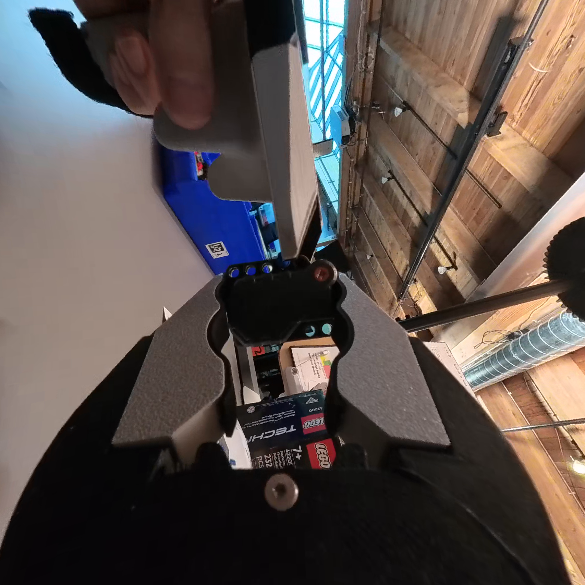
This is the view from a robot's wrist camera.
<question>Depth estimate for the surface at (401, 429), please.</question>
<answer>64 millimeters</answer>
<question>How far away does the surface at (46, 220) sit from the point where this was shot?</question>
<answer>158 millimeters</answer>
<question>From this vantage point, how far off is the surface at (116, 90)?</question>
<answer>126 millimeters</answer>
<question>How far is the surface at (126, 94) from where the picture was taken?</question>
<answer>122 millimeters</answer>
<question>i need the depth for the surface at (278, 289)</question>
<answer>119 millimeters</answer>
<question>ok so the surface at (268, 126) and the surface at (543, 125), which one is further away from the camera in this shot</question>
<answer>the surface at (543, 125)</answer>
